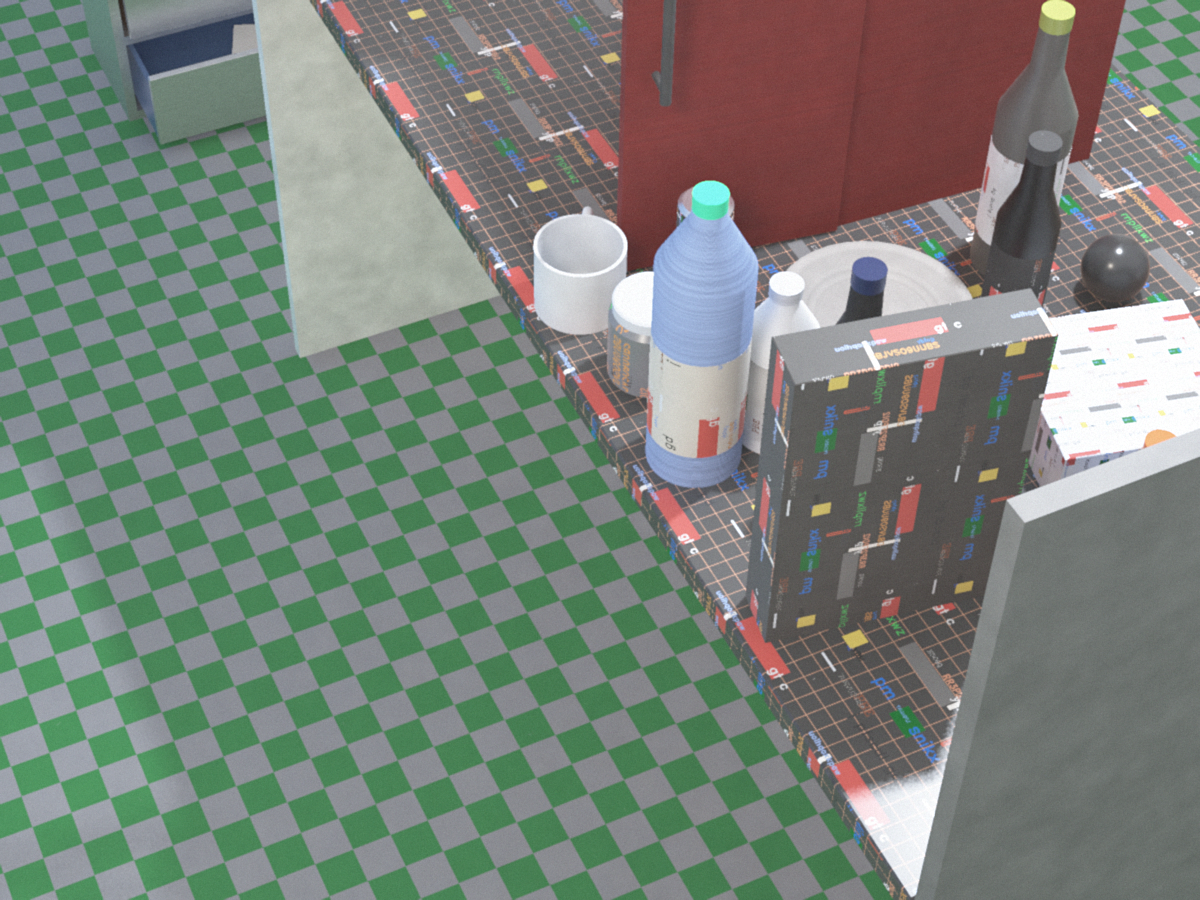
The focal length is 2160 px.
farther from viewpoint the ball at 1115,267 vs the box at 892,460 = ball
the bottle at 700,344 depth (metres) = 1.8
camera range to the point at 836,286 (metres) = 2.1
